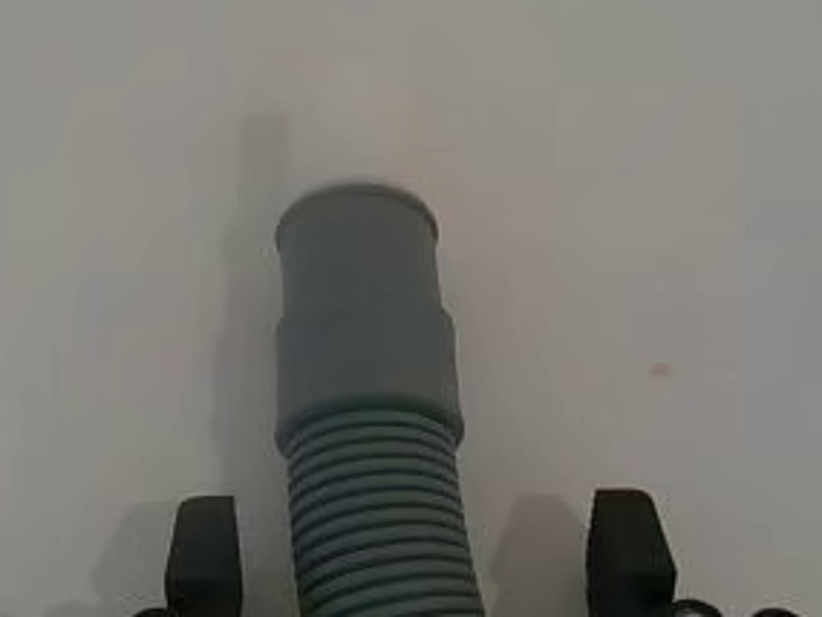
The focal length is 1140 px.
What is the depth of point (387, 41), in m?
0.240
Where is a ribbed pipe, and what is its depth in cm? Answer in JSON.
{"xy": [379, 555], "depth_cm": 15.9}
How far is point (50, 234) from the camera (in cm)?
22.7
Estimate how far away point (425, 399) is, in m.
0.170
